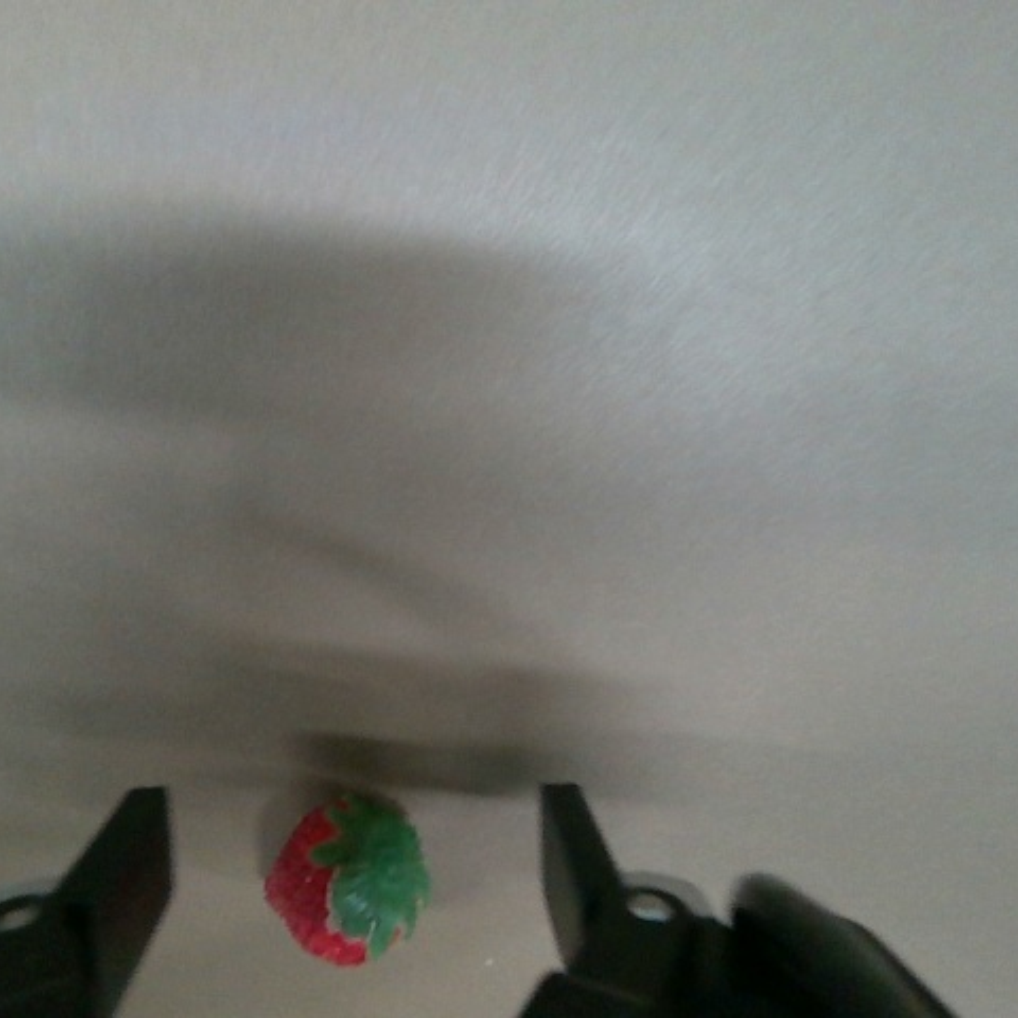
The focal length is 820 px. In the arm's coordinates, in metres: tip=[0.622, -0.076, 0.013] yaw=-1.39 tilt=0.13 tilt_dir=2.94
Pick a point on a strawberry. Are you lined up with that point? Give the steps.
Strawberry: at (348, 885)
Where the gripper would land: (358, 761)
Offset right in the picture ≈ 0.000 m
Offset up in the picture ≈ -0.012 m
Picture right, in the arm's axes = (cos(yaw), sin(yaw)) = (cos(-1.39), sin(-1.39)) = (0.180, -0.984)
Picture up, in the arm's axes = (-sin(yaw), cos(yaw)) = (0.984, 0.180)
Move = offset right × picture right + offset up × picture up = 0.000 × (0.180, -0.984) + (-0.012) × (0.984, 0.180) = (-0.012, -0.002) m
Goal = tip + move = (0.622, -0.076) + (-0.012, -0.002) = (0.610, -0.078) m
Length of the move = √((-0.012)² + (-0.002)²) = 0.012 m
Lined up (within 0.02 m)? 0.012 < 0.02, so yes
